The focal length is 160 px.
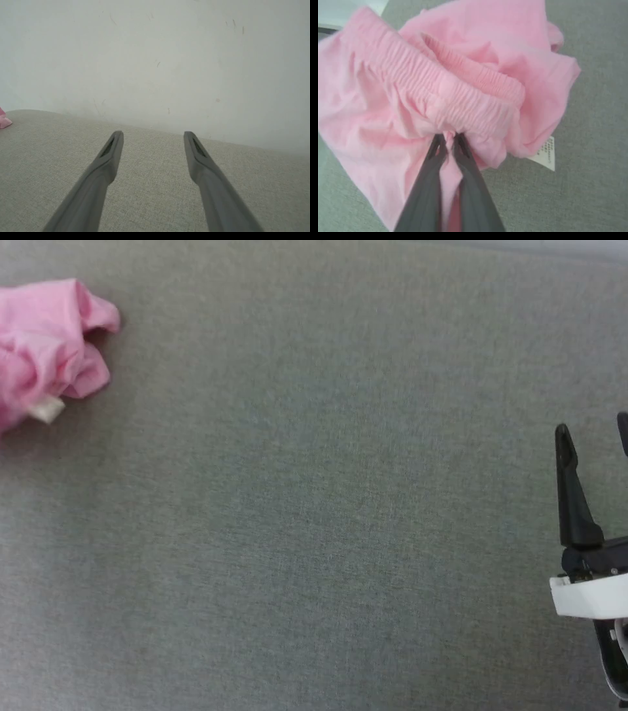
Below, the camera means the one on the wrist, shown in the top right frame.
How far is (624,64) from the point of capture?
0.237m

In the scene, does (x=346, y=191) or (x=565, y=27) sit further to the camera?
(x=565, y=27)

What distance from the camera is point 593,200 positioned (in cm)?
16.5

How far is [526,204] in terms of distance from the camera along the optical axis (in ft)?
0.538

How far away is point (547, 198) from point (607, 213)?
0.057m

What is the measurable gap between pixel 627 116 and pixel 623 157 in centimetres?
5.2

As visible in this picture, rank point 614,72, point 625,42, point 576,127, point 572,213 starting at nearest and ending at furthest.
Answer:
point 572,213 → point 576,127 → point 614,72 → point 625,42

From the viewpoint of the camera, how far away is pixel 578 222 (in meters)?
0.159

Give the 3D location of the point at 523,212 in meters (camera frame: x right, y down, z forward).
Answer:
(0.049, 0.094, 0.162)

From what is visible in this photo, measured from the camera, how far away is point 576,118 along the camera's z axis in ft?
0.642

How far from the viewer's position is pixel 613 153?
182 mm

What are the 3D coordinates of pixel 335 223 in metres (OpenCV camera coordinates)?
(-0.158, 0.126, 0.165)

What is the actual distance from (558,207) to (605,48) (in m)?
0.235

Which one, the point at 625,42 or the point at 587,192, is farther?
the point at 625,42

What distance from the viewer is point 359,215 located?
0.168 metres

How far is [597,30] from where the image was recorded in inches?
10.37

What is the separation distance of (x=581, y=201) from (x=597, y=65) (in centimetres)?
17.9

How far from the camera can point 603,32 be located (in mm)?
263

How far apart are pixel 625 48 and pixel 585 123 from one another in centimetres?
16.0

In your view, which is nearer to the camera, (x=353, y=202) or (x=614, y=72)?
(x=353, y=202)

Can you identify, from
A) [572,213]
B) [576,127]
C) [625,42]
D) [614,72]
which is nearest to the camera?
[572,213]

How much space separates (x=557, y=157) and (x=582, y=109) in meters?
0.068

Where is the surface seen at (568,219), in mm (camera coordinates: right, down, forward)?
(90, 98, 160)
